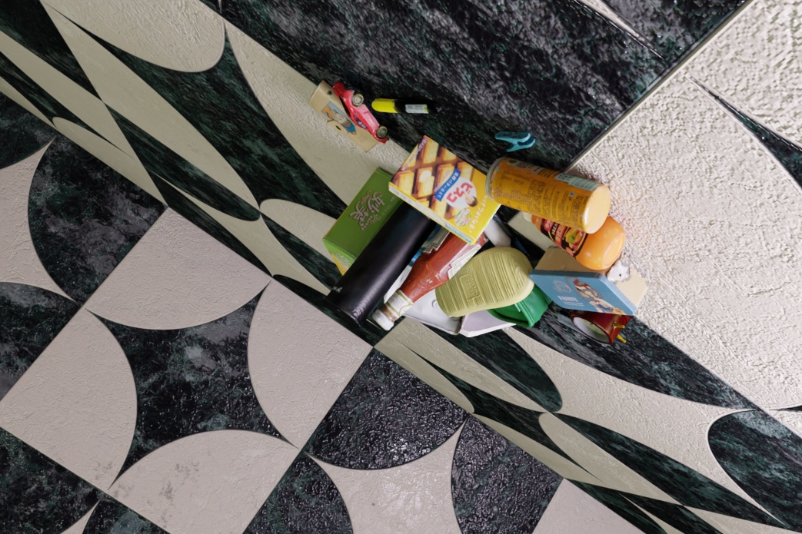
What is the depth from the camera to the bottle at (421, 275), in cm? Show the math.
Edge pixels: (376, 323), (482, 233)
Real size parallel to the image plane ≈ 20.9 cm
Size in pixels = √((482 − 376)² + (323 − 233)²) = 139 px
Focal length ≈ 710 px
Depth = focal length × real size ÷ size in pixels = 710 × 20.9 ÷ 139 = 106.8 cm
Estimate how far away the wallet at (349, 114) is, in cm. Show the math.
Edge pixels: (317, 85), (383, 143)
Real size parallel to the image plane ≈ 12.9 cm
Size in pixels = √((383 − 317)² + (143 − 85)²) = 88 px
Depth = focal length × real size ÷ size in pixels = 710 × 12.9 ÷ 88 = 104.1 cm
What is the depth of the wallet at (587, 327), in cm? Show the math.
Edge pixels: (566, 316), (613, 321)
Real size parallel to the image plane ≈ 8.0 cm
Size in pixels = √((613 − 566)² + (321 − 316)²) = 47 px
Depth = focal length × real size ÷ size in pixels = 710 × 8.0 ÷ 47 = 120.9 cm
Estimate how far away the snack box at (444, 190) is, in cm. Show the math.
Edge pixels: (403, 162), (491, 220)
Real size parallel to the image plane ≈ 14.2 cm
Size in pixels = √((491 − 403)² + (220 − 162)²) = 105 px
Depth = focal length × real size ÷ size in pixels = 710 × 14.2 ÷ 105 = 96.0 cm
